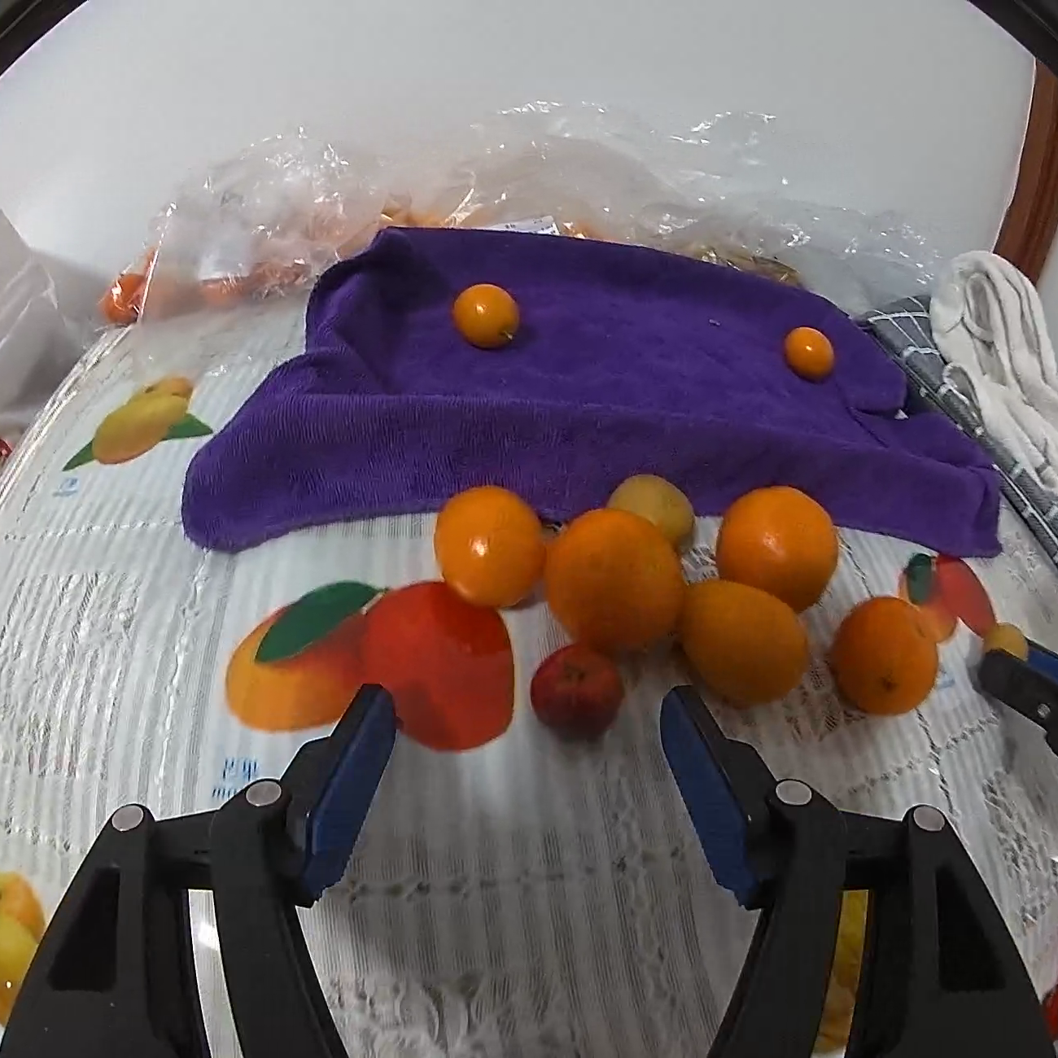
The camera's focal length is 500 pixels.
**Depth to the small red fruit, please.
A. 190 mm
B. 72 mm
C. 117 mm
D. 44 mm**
C. 117 mm

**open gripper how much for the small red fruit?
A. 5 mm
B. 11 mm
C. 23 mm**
C. 23 mm

